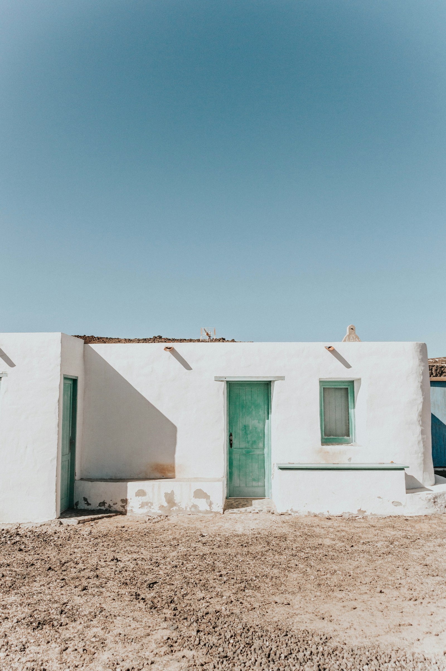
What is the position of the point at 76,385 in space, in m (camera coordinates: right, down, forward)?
(-2.71, 0.92, 7.73)

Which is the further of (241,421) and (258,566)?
(241,421)

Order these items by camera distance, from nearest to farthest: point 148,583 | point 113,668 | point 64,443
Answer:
1. point 113,668
2. point 148,583
3. point 64,443

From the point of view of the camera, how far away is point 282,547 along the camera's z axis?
578cm

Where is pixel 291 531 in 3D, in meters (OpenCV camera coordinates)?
(1.04, 2.99, 6.40)

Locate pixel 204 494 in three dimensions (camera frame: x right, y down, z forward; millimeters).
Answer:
(-316, 2713, 7148)

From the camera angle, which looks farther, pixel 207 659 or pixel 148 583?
pixel 148 583

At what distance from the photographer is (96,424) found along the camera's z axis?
7879 mm

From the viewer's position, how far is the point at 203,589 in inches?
179

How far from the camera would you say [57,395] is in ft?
22.6

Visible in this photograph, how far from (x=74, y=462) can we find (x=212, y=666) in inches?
193

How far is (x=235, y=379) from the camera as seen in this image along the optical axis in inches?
309

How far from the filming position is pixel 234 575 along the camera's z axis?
16.1 feet

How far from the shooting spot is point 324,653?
3.46 metres

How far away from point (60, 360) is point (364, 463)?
221 inches

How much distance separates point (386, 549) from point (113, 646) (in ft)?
12.6

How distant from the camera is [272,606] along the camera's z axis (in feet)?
13.8

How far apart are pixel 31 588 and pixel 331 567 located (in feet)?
11.5

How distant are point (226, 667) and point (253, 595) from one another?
118cm

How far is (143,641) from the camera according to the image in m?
3.65

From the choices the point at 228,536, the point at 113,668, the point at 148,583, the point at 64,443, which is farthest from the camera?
the point at 64,443

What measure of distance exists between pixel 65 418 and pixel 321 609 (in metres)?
5.06

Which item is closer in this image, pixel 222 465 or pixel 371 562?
pixel 371 562
